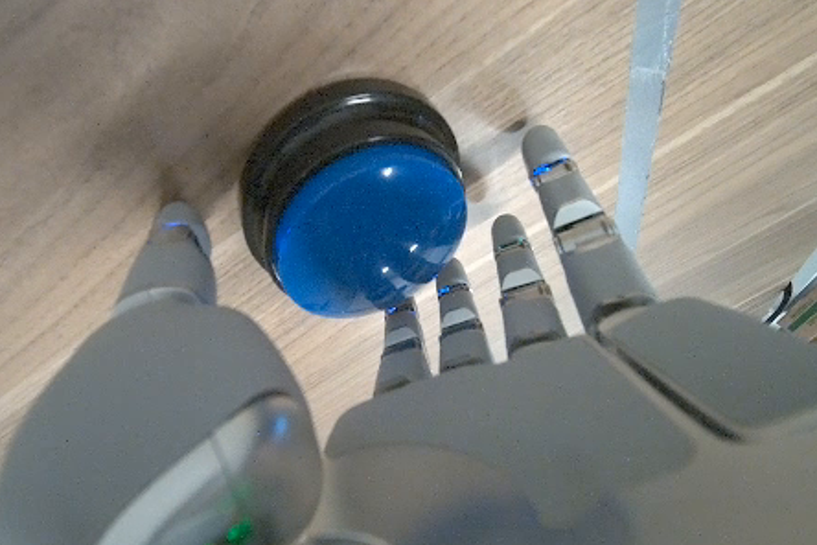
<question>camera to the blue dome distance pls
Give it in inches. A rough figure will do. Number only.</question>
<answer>5</answer>
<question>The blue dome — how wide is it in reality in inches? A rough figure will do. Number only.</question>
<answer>3</answer>
